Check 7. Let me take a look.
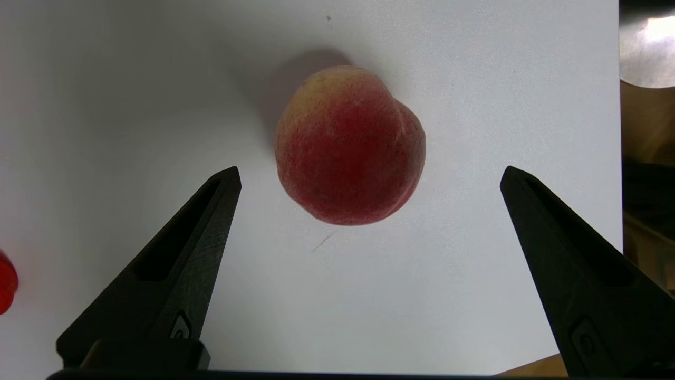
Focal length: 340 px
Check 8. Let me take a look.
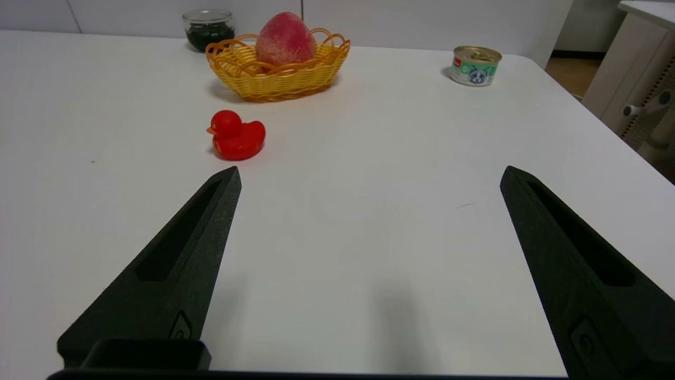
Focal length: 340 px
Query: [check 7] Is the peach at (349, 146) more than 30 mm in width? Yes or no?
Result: yes
